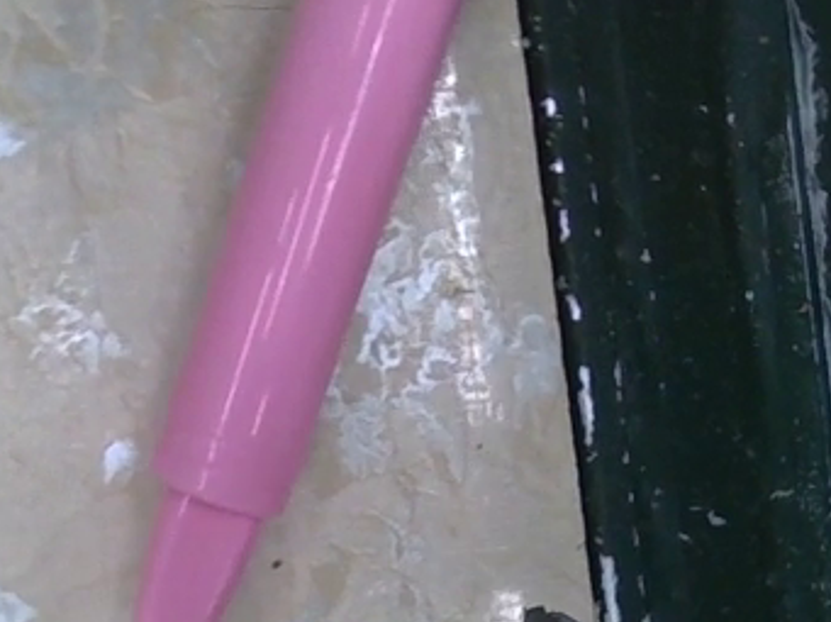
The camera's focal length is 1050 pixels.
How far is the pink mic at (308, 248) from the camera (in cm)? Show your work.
True size ~ 3.0 cm
Endpoints: (229, 219), (366, 270)
Size in the image = sqrt((366 - 229)**2 + (270 - 219)**2) = 146 px
Depth = focal length * true size / size in the image = 1050 * 3.0 / 146 = 21.6 cm
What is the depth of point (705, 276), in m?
0.251
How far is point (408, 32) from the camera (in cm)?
21.2
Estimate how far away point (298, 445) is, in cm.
22.2
